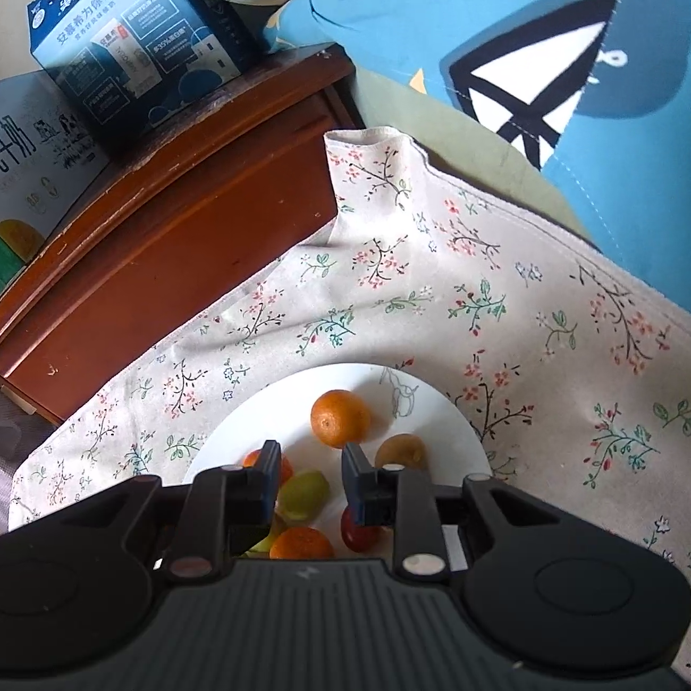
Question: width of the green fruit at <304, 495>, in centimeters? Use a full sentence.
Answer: From the image, the width of the green fruit at <304, 495> is estimated at 3 cm.

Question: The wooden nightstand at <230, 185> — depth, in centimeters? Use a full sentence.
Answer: The camera sees the wooden nightstand at <230, 185> at a depth of 31 cm.

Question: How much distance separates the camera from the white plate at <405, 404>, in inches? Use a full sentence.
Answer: From the lens, the white plate at <405, 404> is about 9 in away.

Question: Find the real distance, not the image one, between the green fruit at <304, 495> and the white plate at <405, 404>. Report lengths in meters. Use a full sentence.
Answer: Going straight from the green fruit at <304, 495> to the white plate at <405, 404> covers 0.08 m.

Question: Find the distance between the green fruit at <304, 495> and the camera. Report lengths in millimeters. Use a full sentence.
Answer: The distance from the camera to the green fruit at <304, 495> is 207 mm.

